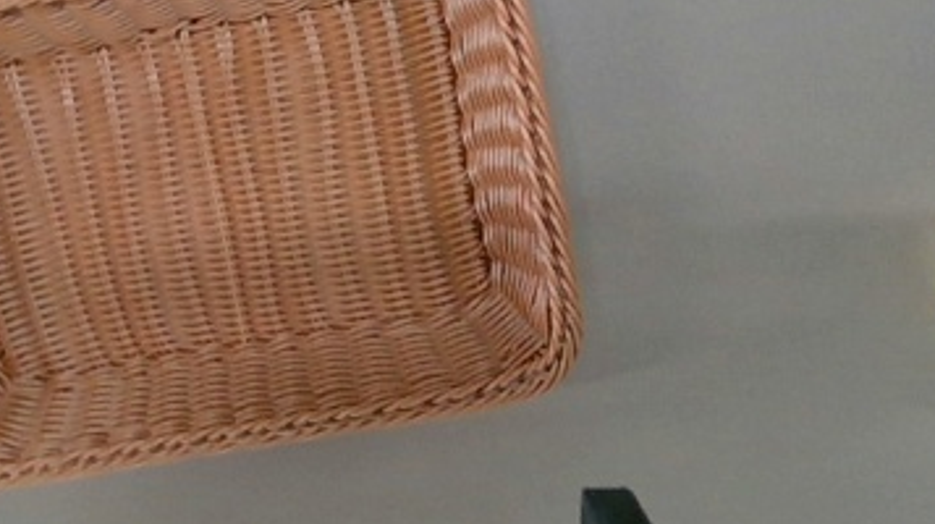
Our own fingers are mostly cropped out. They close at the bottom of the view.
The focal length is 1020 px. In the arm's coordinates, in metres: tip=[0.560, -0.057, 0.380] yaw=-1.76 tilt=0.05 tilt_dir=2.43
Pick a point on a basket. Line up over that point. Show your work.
Basket: pixel (525, 171)
Going straight down, the gripper lands at: (347, 152)
Gap right in the picture ~ 0.087 m
Gap up in the picture ~ -0.003 m
Picture right, in the arm's axes = (cos(yaw), sin(yaw)) = (cos(-1.76), sin(-1.76)) = (-0.188, -0.982)
Picture up, in the arm's axes = (-sin(yaw), cos(yaw)) = (0.982, -0.188)
Move = gap right * picture right + gap up * picture up = 0.087 * (-0.188, -0.982) + (-0.003) * (0.982, -0.188) = (-0.019, -0.085) m
Target = tip + move = (0.560, -0.057) + (-0.019, -0.085) = (0.541, -0.142) m
Distance to move = sqrt((-0.019)**2 + (-0.085)**2) = 0.087 m
Lined up before moving (within 0.02 m)? 0.087 >= 0.02, so no
